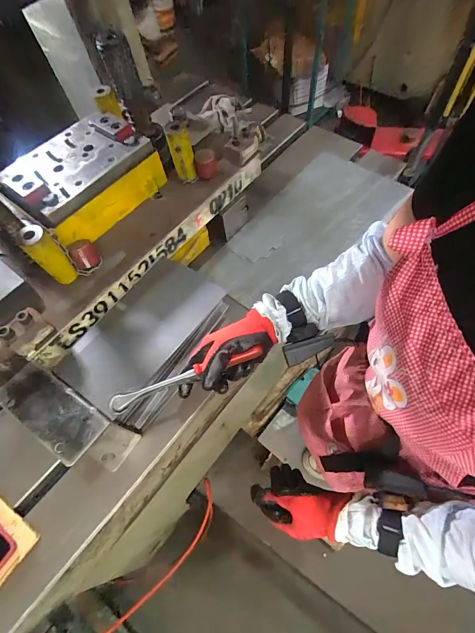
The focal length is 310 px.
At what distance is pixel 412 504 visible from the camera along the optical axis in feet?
1.167

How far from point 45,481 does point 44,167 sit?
0.533 m

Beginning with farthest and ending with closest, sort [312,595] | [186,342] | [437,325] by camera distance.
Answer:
[312,595] > [186,342] > [437,325]

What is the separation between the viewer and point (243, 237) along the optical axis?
2.384 ft

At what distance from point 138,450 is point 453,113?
983 mm

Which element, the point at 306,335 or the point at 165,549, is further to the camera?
the point at 165,549

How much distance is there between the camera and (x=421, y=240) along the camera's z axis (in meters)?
0.235

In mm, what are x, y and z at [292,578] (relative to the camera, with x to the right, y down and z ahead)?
(218, 1025, 1181)

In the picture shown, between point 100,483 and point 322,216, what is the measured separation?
2.342ft

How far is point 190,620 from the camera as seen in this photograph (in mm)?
1264

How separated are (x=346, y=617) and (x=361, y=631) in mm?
60

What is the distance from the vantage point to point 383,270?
0.393 meters

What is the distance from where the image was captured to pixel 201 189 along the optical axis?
0.651 meters

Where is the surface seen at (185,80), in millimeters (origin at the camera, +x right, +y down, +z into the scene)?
(-176, -823, 1145)

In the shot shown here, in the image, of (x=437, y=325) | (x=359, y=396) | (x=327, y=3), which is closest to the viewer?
(x=437, y=325)

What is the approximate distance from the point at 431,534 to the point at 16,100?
1.580 meters

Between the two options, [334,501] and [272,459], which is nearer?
[334,501]

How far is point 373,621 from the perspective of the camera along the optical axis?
1093 millimetres

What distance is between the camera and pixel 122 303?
533 millimetres

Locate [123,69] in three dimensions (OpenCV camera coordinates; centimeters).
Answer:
(-19.2, -42.0, 56.4)

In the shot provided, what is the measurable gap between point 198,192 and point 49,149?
0.861 ft

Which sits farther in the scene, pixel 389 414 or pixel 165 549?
pixel 165 549

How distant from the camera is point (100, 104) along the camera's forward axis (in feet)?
2.173
